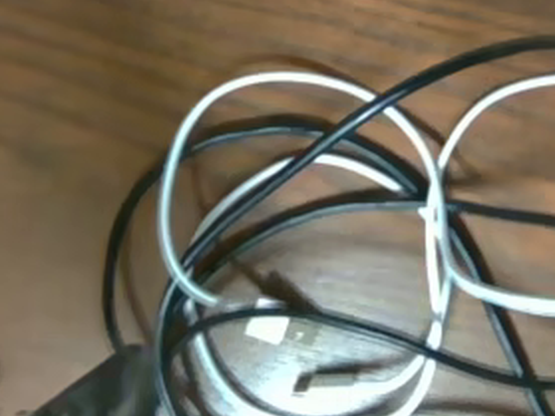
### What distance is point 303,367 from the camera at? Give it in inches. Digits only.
9.9

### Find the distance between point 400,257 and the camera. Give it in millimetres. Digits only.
239

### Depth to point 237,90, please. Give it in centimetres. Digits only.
24.6

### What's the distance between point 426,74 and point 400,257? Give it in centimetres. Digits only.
6.8

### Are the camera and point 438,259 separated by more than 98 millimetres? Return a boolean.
True

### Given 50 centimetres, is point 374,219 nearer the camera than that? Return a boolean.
True

